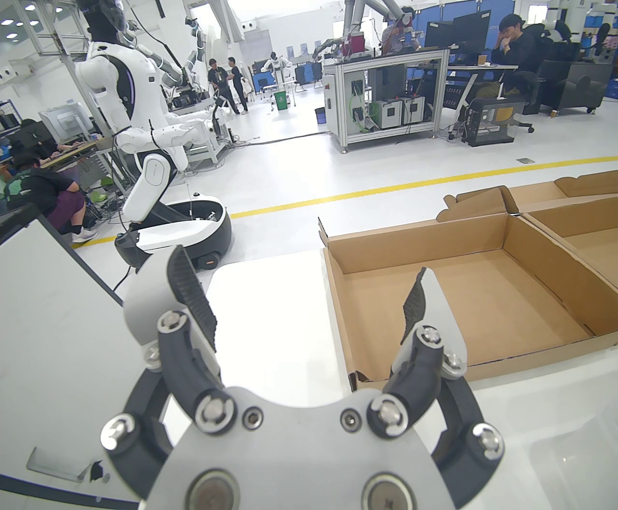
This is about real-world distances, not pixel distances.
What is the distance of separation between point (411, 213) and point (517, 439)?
170.8cm

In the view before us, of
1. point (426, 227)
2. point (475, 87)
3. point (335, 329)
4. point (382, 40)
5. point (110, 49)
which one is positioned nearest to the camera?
point (335, 329)

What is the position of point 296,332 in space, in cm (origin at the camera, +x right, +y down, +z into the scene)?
(-0.7, 11.5, 35.8)

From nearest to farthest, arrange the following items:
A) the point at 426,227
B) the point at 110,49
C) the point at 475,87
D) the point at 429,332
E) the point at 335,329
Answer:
the point at 429,332
the point at 335,329
the point at 426,227
the point at 110,49
the point at 475,87

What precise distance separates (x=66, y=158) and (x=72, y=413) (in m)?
3.58

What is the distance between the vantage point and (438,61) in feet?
7.63

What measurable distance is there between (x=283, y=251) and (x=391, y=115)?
7.369 feet

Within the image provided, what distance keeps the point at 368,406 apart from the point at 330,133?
4.08 m

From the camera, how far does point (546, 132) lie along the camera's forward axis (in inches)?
95.10

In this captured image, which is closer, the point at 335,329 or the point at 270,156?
the point at 335,329

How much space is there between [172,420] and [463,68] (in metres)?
3.38

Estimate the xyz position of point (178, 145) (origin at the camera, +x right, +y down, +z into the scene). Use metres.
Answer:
(-0.578, -0.535, 1.067)

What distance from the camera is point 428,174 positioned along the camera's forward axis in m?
2.10

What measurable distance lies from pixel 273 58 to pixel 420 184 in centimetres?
504.2

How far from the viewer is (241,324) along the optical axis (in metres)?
0.38

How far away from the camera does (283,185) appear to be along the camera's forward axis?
2443 millimetres

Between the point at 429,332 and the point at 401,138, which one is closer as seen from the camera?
the point at 429,332

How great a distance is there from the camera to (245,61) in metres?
5.16

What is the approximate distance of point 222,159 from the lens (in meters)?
3.48

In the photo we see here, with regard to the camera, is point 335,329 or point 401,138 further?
point 401,138

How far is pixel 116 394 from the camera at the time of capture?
473 mm

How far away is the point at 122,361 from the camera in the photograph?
508 mm

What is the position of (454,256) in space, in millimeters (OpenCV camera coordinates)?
(269, -4, 399)
